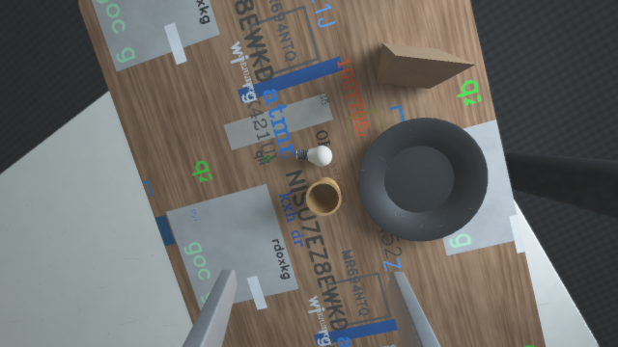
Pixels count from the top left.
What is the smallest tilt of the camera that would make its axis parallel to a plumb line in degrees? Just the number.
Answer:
9
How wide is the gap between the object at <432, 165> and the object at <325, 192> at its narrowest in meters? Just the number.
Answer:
0.02
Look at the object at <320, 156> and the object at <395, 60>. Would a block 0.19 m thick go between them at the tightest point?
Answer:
no
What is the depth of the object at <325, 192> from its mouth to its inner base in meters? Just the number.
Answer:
0.04
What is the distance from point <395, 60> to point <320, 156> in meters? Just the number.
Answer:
0.13
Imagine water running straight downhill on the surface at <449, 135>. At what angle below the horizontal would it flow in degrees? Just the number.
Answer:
16
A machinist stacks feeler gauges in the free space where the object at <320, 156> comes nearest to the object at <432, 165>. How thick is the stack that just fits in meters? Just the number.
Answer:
0.03
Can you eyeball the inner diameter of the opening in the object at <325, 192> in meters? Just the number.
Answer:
0.03
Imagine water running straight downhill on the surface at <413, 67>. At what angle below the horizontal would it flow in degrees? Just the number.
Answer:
90
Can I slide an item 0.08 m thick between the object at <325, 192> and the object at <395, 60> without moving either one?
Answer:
yes
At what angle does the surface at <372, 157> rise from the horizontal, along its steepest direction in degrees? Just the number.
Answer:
15
